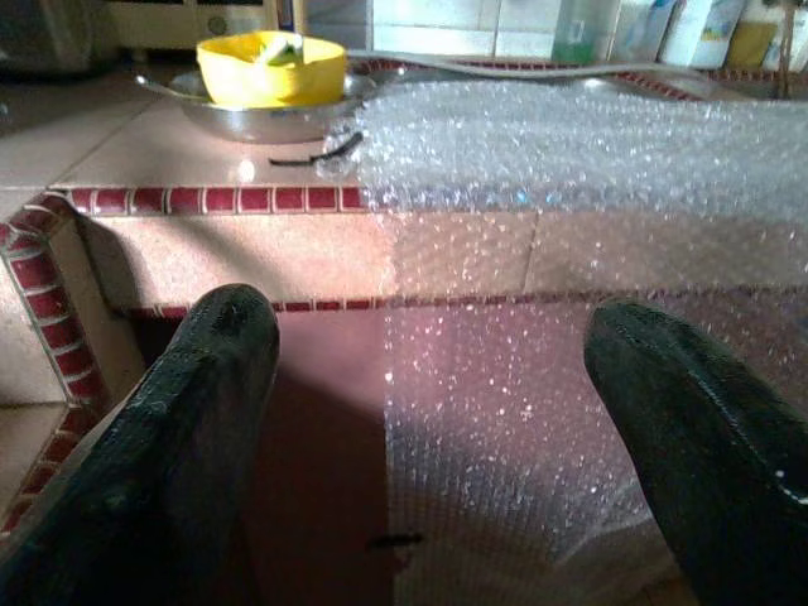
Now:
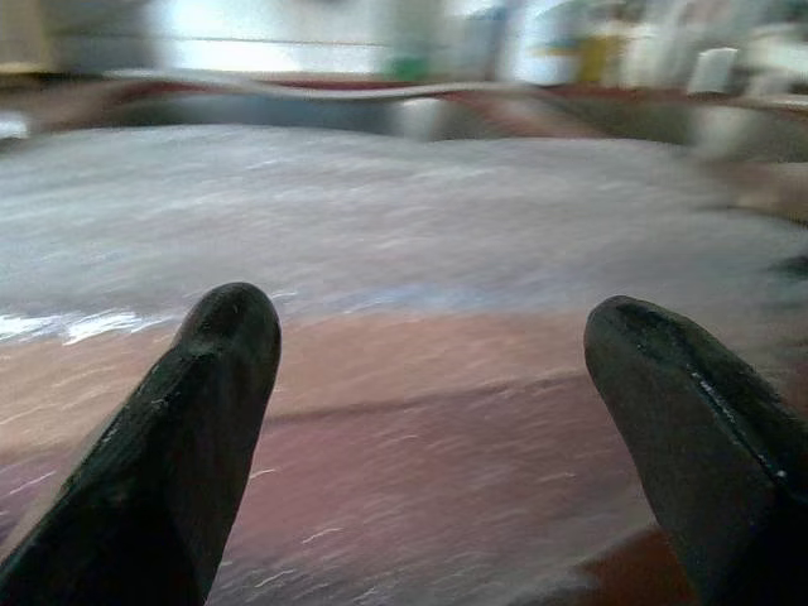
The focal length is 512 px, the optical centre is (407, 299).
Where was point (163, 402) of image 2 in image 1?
on the gripper
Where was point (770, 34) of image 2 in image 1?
out of view
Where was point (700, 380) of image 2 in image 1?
on the gripper
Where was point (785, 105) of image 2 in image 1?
out of view
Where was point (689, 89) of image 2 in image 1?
out of view
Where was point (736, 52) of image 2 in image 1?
out of view
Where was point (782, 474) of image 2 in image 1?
on the gripper
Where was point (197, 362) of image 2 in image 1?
on the gripper
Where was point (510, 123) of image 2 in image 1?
[689, 99]
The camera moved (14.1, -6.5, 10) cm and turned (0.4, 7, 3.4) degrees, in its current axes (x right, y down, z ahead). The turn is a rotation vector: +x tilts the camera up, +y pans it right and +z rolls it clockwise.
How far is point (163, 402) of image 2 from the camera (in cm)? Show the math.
Same point in image 1: it moves with the camera, so can't triangulate
Depth ≈ 6.3 cm
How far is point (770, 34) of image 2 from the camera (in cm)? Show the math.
Same point in image 1: out of view, so can't triangulate
Depth ≈ 77.1 cm
